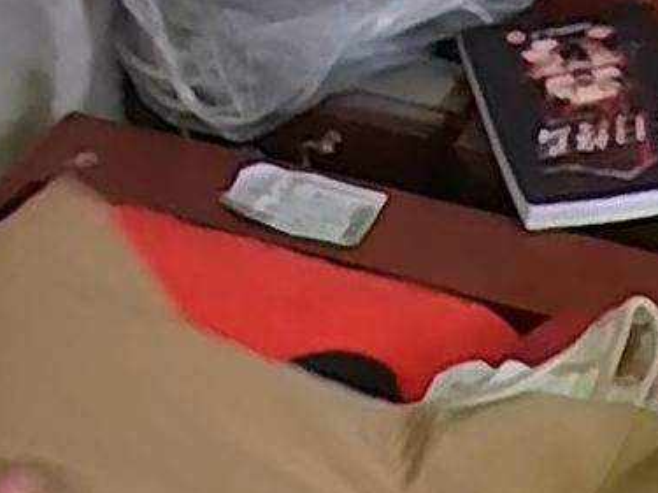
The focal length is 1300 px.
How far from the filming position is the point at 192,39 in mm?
866

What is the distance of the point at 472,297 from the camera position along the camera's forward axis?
76.1 cm

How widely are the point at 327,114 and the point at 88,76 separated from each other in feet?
0.542

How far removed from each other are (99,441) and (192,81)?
552 millimetres

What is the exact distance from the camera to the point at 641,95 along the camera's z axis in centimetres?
84.9

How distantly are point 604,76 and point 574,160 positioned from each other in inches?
3.59

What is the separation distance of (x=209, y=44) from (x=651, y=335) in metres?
0.397

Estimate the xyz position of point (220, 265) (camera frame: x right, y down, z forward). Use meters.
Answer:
(-0.054, 0.010, 0.665)

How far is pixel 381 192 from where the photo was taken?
2.717 ft

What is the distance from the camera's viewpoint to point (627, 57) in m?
0.879

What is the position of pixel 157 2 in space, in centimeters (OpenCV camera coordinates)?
(-10.8, -15.5, 85.3)

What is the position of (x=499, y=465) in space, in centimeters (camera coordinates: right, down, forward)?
(6.3, 8.2, 48.3)

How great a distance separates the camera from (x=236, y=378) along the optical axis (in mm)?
433

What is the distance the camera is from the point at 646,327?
1.911 feet

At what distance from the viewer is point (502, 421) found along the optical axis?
0.493 metres

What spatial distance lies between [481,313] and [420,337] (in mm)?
53

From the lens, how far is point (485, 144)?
861mm
